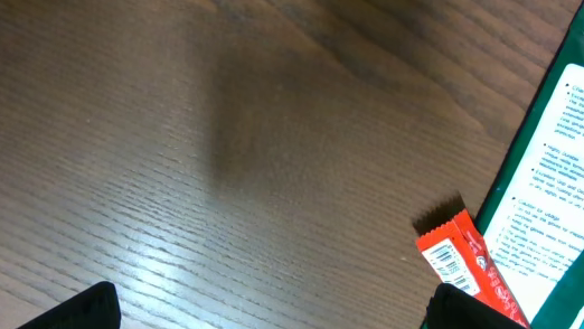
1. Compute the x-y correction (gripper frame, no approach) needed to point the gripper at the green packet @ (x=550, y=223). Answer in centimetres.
It's 15.3 centimetres right and 3.8 centimetres down.
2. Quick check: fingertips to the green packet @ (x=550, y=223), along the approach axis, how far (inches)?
Estimated 3.7 inches.
